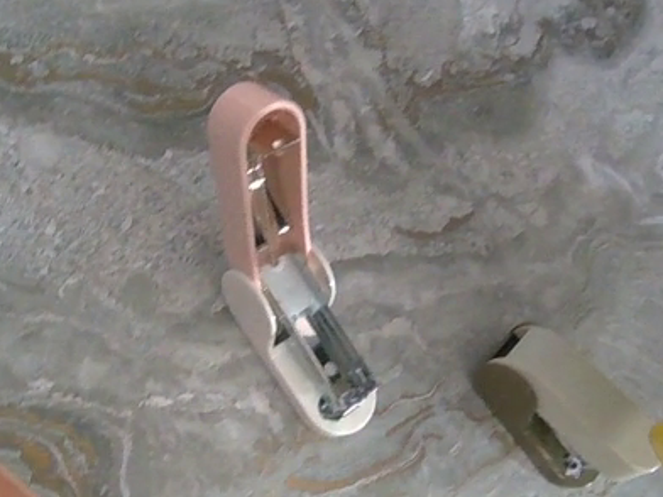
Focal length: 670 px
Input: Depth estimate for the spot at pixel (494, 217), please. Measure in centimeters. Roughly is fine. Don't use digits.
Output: twenty-eight centimetres
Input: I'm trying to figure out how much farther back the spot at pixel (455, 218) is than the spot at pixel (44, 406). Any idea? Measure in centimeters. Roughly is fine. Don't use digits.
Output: eight centimetres
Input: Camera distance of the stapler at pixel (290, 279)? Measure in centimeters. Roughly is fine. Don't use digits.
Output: twenty-one centimetres
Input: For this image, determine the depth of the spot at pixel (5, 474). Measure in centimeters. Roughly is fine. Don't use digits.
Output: fourteen centimetres
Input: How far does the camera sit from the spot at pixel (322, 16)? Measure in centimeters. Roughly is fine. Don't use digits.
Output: twenty-eight centimetres
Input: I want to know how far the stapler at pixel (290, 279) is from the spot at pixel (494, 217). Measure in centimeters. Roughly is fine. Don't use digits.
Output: eleven centimetres
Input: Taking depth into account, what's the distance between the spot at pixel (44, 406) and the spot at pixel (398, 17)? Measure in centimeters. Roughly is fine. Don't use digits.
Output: twenty-one centimetres
